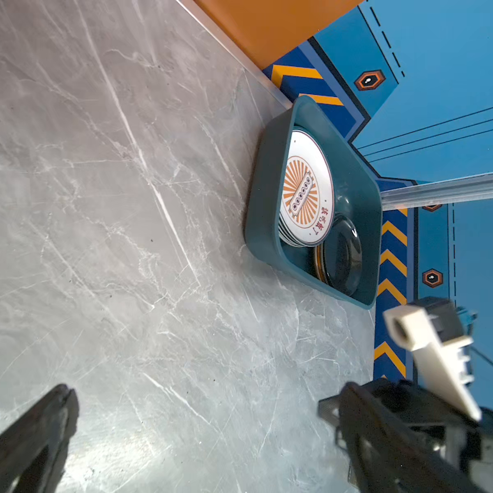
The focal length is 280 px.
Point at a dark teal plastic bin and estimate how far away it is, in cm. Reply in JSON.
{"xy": [358, 199], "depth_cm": 60.4}
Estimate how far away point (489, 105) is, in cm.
48.7
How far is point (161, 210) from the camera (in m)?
0.322
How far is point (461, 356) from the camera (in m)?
0.237
